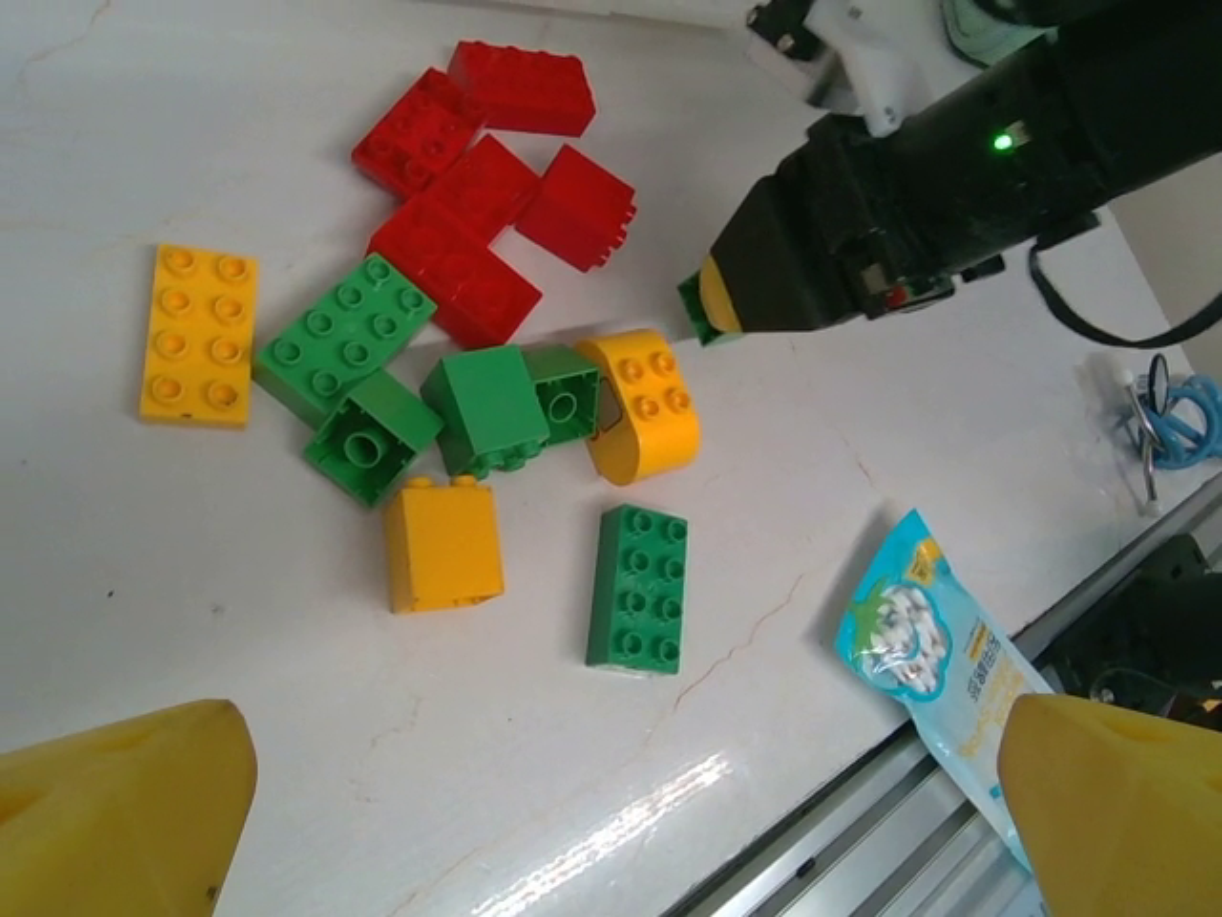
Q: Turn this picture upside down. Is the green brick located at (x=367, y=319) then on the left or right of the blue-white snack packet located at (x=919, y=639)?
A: right
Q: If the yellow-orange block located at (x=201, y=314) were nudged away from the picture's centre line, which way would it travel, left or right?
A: left
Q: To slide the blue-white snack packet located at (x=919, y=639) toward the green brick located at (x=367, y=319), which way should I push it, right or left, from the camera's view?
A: left
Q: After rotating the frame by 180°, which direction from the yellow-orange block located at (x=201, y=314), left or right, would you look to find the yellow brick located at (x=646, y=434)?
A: left
